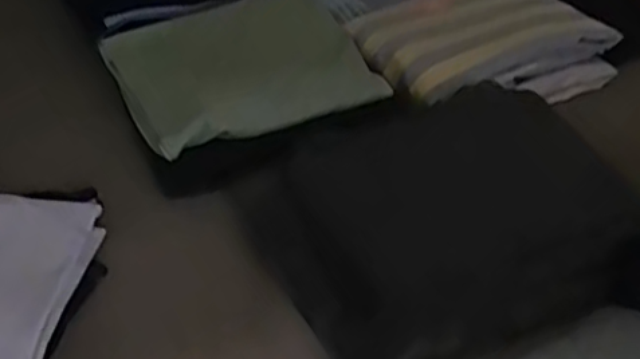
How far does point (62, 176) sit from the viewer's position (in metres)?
1.09

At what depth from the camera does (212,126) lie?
28.55 inches

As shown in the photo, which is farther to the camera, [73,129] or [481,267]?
[73,129]

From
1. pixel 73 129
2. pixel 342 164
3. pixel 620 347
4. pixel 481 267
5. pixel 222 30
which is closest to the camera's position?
pixel 620 347

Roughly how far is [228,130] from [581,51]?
39.6cm

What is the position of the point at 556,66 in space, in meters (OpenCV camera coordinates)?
(0.254, -0.122, 0.836)

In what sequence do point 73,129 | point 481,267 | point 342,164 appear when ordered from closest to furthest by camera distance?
point 481,267
point 342,164
point 73,129

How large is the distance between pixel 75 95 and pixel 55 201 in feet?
1.24

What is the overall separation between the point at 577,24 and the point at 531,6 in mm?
62

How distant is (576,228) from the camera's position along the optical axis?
60.9 cm

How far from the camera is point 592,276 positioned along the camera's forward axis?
1.984ft

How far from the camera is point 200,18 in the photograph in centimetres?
87.0

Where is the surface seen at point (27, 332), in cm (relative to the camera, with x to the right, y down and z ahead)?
(-21.5, 11.3, 55.6)

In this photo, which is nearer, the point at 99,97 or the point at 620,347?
the point at 620,347

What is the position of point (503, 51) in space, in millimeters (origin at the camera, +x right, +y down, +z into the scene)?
(195, -136, 820)

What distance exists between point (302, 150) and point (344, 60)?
0.468 feet

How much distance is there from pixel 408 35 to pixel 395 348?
1.483 ft

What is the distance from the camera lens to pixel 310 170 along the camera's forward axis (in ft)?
2.33

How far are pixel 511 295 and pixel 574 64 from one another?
1.199ft

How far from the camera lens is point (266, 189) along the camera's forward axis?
70.4 cm

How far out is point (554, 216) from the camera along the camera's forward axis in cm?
60.3

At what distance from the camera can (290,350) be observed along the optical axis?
0.55 m
